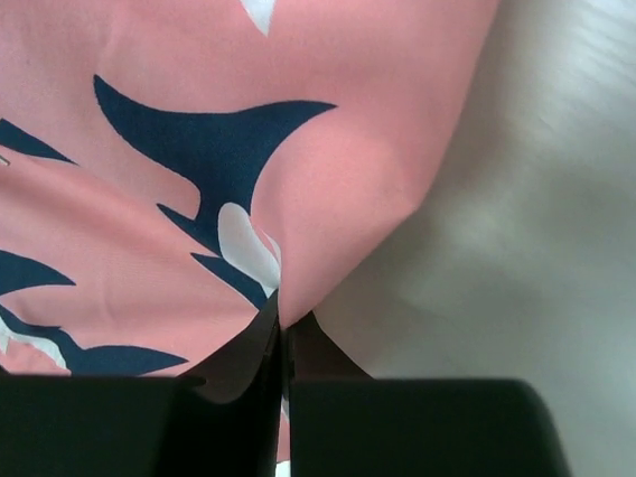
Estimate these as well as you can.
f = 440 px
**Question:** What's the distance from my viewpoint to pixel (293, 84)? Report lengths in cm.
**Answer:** approx. 12.8 centimetres

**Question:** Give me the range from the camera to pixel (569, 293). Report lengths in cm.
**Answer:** approx. 11.6 centimetres

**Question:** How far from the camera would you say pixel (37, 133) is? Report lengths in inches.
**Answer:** approx. 6.7 inches

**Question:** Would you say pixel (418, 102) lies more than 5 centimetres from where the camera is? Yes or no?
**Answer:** yes

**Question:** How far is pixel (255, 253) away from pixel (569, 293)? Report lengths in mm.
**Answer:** approx. 92 millimetres

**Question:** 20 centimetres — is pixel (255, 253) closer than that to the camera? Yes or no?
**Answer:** yes

